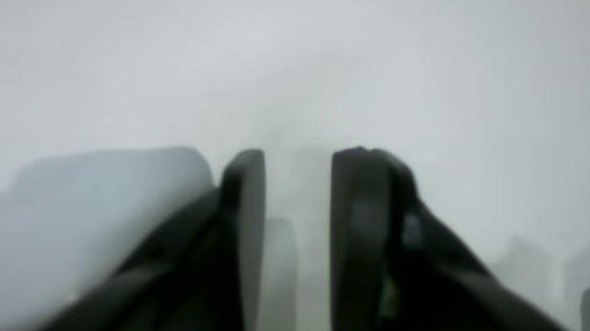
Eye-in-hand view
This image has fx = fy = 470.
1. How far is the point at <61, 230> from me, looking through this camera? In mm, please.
133 millimeters
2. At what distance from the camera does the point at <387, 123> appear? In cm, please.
17.8 centimeters
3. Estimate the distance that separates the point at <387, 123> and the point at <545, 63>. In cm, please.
9.2 centimeters
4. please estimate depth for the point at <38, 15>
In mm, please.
129 millimeters
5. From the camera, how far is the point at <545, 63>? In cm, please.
21.4 centimeters
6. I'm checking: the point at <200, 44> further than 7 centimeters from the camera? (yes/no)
yes
